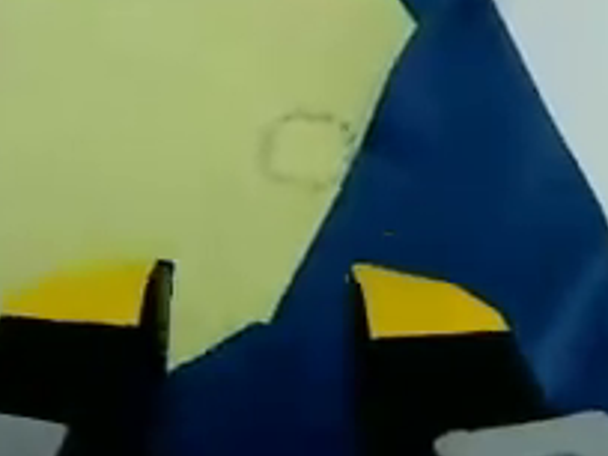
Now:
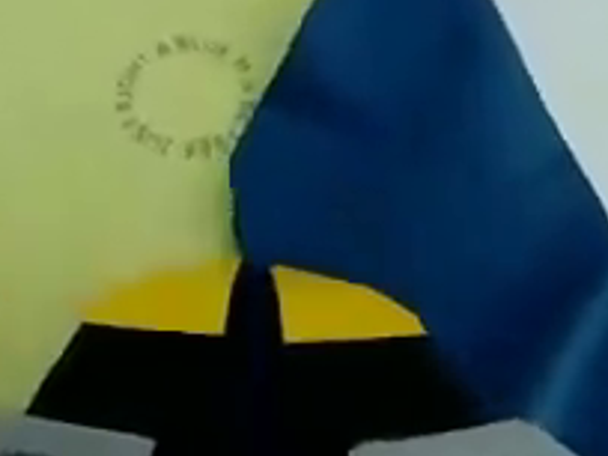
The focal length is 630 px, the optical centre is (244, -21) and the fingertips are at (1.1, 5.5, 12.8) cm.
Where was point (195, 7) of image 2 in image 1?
[303, 87]
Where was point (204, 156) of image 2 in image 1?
[318, 194]
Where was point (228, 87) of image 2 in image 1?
[334, 145]
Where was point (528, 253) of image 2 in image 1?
[539, 238]
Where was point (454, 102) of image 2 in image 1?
[489, 137]
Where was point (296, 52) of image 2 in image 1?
[381, 113]
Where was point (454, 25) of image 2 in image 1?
[495, 81]
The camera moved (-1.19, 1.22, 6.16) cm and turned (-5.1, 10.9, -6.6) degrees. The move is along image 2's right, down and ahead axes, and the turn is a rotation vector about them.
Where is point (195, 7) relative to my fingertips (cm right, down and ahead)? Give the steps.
Same point in image 1: (303, 87)
Lens distortion: too large to triangulate
Estimated depth ≈ 16.7 cm
Right of the camera = (x - centre x) · depth / focal length = (195 - 244) · 16.7 / 630 = -1.3 cm
Down from the camera = (y - centre y) · depth / focal length = (7 - (-21)) · 16.7 / 630 = 0.7 cm
Offset = (right, down, depth) - fingertips = (-1.3, 0.7, 16.7) - (1.1, 5.5, 12.8) = (-2.4, -4.8, 3.9) cm
Between the fingers? no
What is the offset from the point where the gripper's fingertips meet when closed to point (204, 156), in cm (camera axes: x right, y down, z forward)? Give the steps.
Same point in image 1: (318, 194)
Lens distortion: too large to triangulate
Estimated depth ≈ 13.9 cm
Right of the camera = (x - centre x) · depth / focal length = (204 - 244) · 13.9 / 630 = -0.9 cm
Down from the camera = (y - centre y) · depth / focal length = (156 - (-21)) · 13.9 / 630 = 3.9 cm
Offset = (right, down, depth) - fingertips = (-0.9, 3.9, 13.9) - (1.1, 5.5, 12.8) = (-2.0, -1.6, 1.1) cm
Between the fingers? maybe
